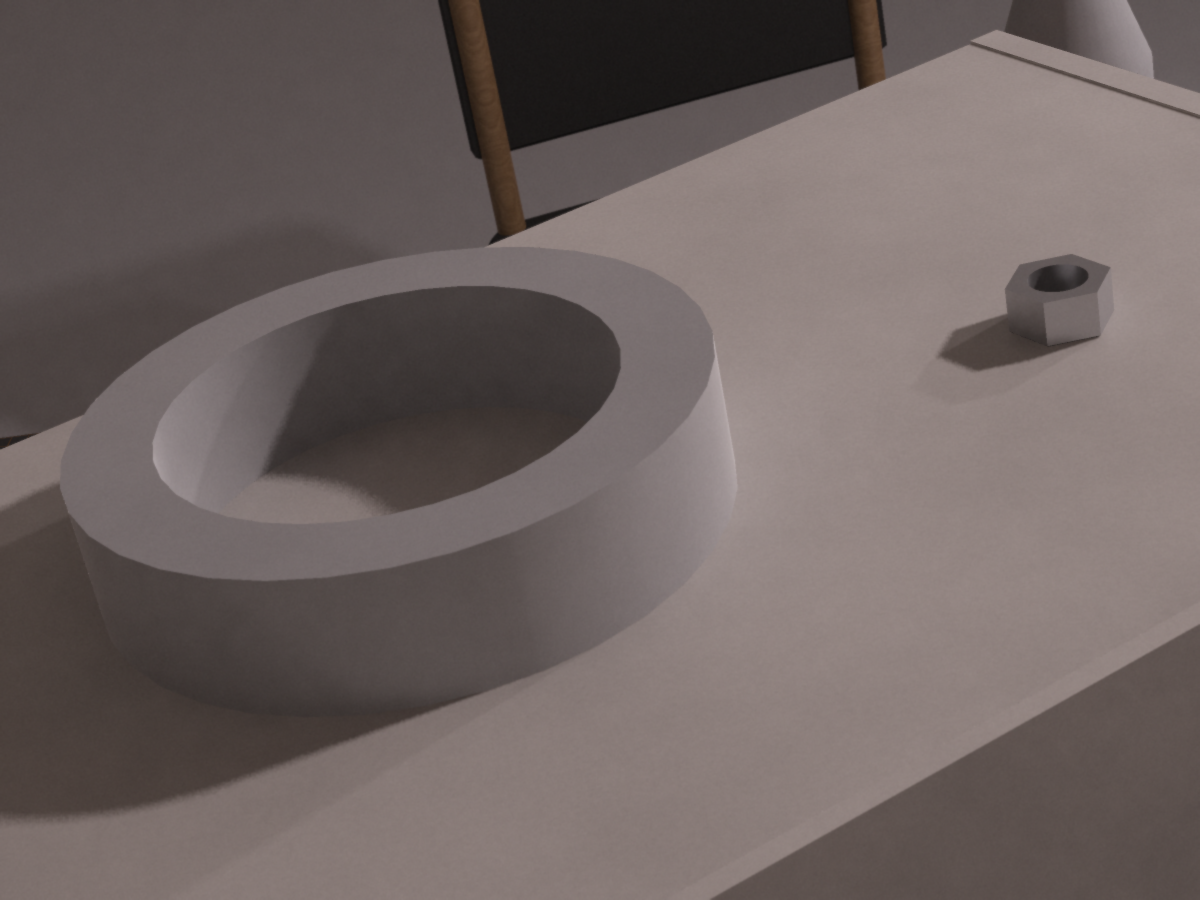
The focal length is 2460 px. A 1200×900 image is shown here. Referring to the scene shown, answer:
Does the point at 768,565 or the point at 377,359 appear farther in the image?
the point at 377,359

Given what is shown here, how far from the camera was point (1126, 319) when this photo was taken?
16.59 inches

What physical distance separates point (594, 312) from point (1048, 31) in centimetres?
55.7

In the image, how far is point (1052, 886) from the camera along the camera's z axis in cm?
34.4

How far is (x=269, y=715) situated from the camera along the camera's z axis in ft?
1.190

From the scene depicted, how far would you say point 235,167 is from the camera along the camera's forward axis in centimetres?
393.0

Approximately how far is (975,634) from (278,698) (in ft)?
0.333

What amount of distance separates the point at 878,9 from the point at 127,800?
2114 millimetres

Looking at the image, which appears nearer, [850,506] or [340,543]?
[340,543]

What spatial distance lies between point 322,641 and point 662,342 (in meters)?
0.077

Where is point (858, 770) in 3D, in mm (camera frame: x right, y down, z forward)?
(34, 43, 327)

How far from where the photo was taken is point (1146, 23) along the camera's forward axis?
3.779 m

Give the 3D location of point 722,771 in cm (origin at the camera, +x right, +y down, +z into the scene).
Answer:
(1.6, 4.3, 33.2)

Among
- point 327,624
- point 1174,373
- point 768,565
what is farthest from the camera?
point 1174,373

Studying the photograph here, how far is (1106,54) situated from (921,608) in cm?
60.4

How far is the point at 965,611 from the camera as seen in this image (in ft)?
1.162

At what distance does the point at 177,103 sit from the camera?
424.1 cm

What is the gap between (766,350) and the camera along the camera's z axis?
0.435 m

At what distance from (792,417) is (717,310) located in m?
0.046

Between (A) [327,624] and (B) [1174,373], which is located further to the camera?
(B) [1174,373]

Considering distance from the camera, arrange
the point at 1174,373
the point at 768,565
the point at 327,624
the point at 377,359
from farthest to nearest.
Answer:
1. the point at 377,359
2. the point at 1174,373
3. the point at 768,565
4. the point at 327,624

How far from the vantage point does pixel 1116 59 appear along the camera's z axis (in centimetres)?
92.0

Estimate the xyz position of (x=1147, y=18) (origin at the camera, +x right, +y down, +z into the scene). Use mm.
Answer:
(844, -665, 3796)
